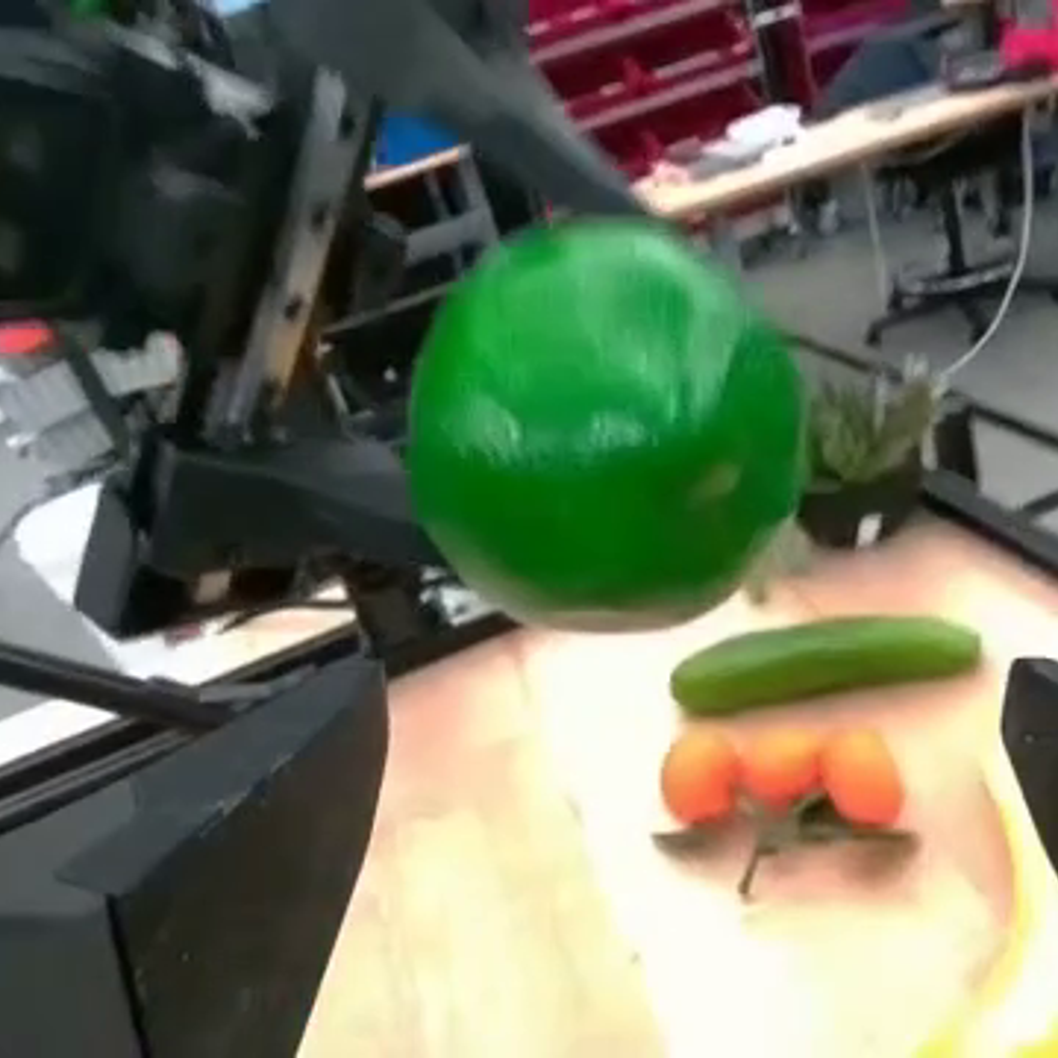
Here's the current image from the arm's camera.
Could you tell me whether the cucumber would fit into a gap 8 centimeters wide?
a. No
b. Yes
b
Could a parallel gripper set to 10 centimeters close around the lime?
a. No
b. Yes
b
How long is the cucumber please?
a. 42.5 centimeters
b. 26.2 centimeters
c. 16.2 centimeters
c
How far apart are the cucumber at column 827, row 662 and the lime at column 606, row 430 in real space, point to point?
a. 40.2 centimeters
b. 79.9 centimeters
a
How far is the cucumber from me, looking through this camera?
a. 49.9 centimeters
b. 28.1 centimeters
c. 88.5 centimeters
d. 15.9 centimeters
a
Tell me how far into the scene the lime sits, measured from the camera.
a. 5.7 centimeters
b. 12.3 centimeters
b
